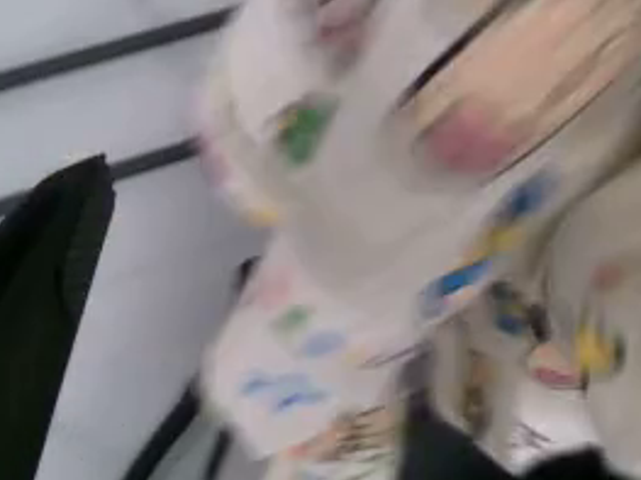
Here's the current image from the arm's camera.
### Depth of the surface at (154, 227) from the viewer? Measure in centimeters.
Close to 82.4 cm.

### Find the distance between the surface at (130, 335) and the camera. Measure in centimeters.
Maybe 79.2 cm.

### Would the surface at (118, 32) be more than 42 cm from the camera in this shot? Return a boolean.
true

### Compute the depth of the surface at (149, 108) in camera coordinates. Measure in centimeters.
86.3 cm.

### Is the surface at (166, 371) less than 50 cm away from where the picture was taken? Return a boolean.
false

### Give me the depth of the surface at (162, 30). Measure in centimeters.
The camera is 89.1 cm from the surface at (162, 30).

